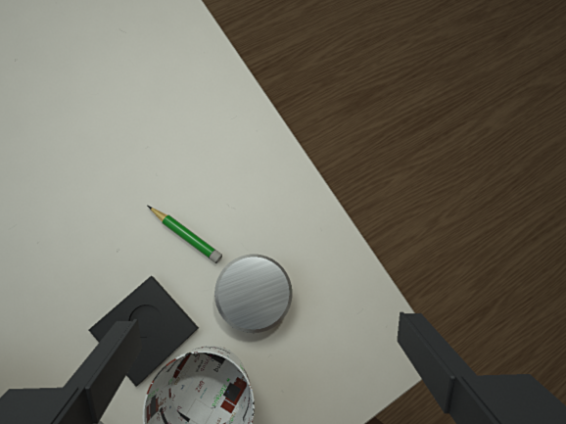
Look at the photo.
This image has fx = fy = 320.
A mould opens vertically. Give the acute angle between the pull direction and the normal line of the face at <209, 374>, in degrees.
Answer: 0
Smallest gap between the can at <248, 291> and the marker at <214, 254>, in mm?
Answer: 13
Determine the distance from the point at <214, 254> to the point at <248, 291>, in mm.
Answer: 62
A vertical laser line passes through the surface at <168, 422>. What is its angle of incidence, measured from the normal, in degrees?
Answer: 87
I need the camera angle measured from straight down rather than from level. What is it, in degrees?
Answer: 18
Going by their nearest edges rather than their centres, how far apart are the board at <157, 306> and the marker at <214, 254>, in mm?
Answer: 55
